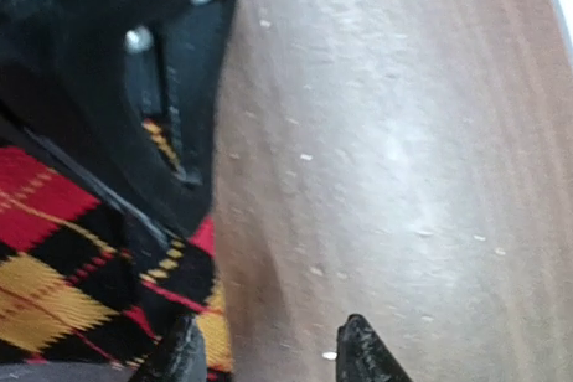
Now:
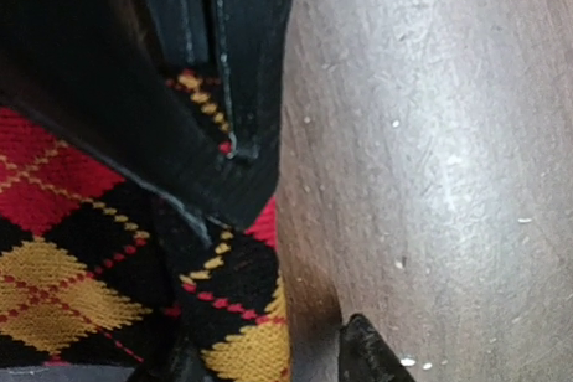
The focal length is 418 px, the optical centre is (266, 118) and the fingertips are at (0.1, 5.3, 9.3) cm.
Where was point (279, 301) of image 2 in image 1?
[221, 298]
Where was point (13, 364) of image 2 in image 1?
[1, 362]
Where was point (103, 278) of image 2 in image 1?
[78, 286]
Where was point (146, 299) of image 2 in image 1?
[114, 303]
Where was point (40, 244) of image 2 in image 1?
[23, 259]
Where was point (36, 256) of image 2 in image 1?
[20, 268]
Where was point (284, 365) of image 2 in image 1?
[227, 350]
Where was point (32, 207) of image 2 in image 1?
[18, 228]
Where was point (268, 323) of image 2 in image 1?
[213, 314]
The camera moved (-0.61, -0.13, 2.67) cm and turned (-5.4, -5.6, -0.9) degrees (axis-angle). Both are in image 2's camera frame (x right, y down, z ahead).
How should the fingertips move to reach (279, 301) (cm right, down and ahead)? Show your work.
Same point in image 1: (221, 298)
Lens distortion: large, but it has little effect on this depth
Without the rotation = (221, 298) rotated by (5.4, 5.6, 0.9) degrees = (260, 252)
Shift in y = 252 - 301 = -49 px
Pixels from centre = 252 - 118 = 134 px
Depth = (focal length * move down - pixels from centre * move ahead) / shift = (418 * (-0.13) - 134 * 2.67) / (-49) = (-54.34 - 357.78) / (-49) = -412.12 / (-49) = 8.4 cm
Right of the camera ≈ 0.3 cm
Down from the camera ≈ 3.9 cm
From the fingertips = (right, down, depth) - fingertips = (0.3, 3.9, 8.4) - (0.1, 5.3, 9.3) = (0.2, -1.4, -0.9) cm
Would closing now pinch that exact spot? maybe
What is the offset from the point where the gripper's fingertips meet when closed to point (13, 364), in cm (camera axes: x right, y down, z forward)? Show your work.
Same point in image 1: (1, 362)
Lens distortion: too large to triangulate
Depth ≈ 8.6 cm
Right of the camera ≈ -6.9 cm
Down from the camera ≈ 6.7 cm
From the fingertips = (right, down, depth) - fingertips = (-6.9, 6.7, 8.6) - (0.1, 5.3, 9.3) = (-7.0, 1.4, -0.7) cm
Would closing now pinch that exact spot? no
